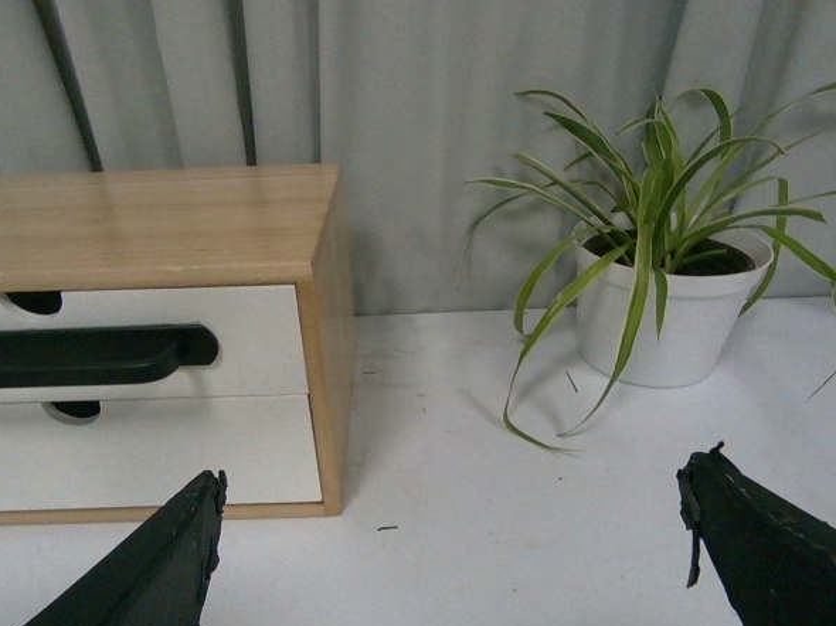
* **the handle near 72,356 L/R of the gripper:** Left.
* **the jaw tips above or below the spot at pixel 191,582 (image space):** Above.
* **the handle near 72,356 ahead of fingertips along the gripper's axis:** 0.206 m.
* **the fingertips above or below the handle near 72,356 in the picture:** Below.
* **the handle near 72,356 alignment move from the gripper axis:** Left by 0.191 m / down by 0.100 m.
